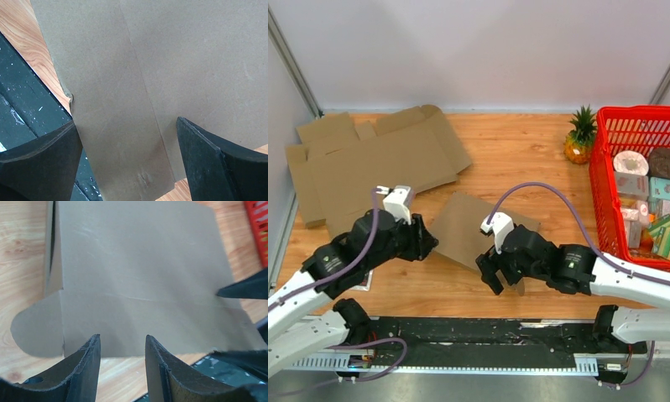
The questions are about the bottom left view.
Relative to where the hand is now, is the paper box seen at x=134, y=267 left or right? right
the depth at the paper box seen at x=134, y=267 (mm)? about 230 millimeters
